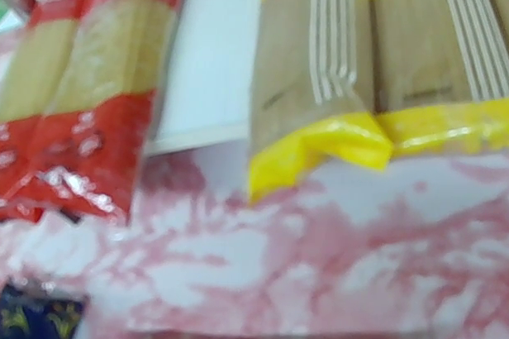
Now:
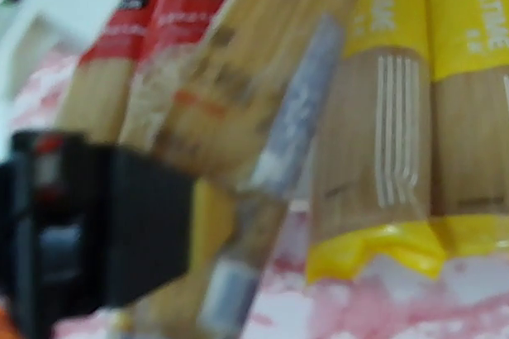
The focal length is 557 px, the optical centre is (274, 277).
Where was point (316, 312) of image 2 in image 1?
[270, 247]
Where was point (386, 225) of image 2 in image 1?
[325, 121]
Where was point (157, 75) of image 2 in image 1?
[97, 25]
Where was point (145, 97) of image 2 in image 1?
[85, 46]
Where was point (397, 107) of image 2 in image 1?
[331, 14]
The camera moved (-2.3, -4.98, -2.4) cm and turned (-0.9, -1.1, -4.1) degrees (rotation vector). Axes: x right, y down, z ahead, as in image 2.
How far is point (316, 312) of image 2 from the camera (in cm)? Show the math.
Match in image 1: (270, 247)
Lens distortion: small
Without the rotation = (270, 247) rotated by (0.9, 1.1, 4.1) degrees = (283, 238)
Disparity in y = 238 − 312 = -74 px
Pixels from centre = 238 − 277 = -39 px
Depth = (focal length × move down − pixels from centre × move ahead) ÷ disparity = (557 × (-4.98) − (-39) × (-2.4)) ÷ (-74) = (-2773.86 − 93.6) ÷ (-74) = -2867.46 ÷ (-74) = 38.7 cm
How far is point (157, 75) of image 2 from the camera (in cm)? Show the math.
Match in image 1: (97, 25)
Lens distortion: too large to triangulate
Depth by eye ≈ 38.0 cm
